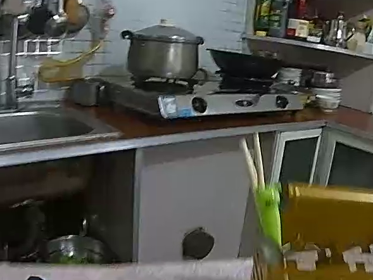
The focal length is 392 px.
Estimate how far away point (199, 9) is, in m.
1.720
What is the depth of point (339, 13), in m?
1.935
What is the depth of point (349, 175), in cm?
158.9
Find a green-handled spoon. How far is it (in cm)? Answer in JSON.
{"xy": [269, 217], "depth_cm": 32.0}
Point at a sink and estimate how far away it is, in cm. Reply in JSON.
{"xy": [10, 131], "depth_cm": 99.6}
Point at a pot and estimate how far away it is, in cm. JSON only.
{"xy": [162, 52], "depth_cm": 121.5}
